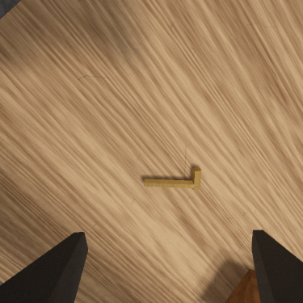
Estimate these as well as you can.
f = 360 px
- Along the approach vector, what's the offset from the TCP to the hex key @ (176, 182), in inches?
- About 4.0 in.
